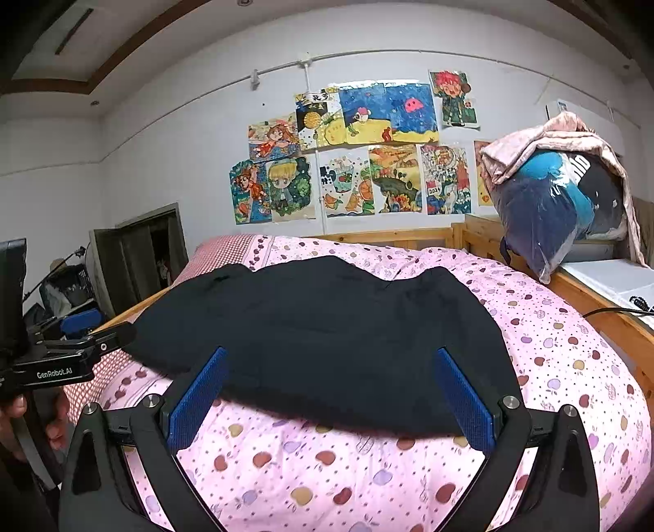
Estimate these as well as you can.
How far into the scene is the spot at pixel (366, 294), counting from the camera? Roughly is fine. Write numbers in words. thirty-four centimetres
is the spot at pixel (339, 161) closer than 76 centimetres to the camera no
For my depth test, please say which of the spot at pixel (188, 201) and the spot at pixel (520, 246) is the farther object. the spot at pixel (188, 201)
What's the depth of the spot at pixel (379, 207) in this frame? Roughly is fine. Write numbers in words. one hundred twenty-seven centimetres
camera to the spot at pixel (366, 153) longer than camera to the spot at pixel (279, 348)? yes
Judging from the image, how far is the spot at pixel (188, 201) from the spot at pixel (339, 161)? Roughly is fine. Write numbers in words. one hundred four centimetres
How far is the spot at pixel (366, 153) from the spot at pixel (366, 294)? Roughly is fine. Write numbers in words. one hundred eight centimetres
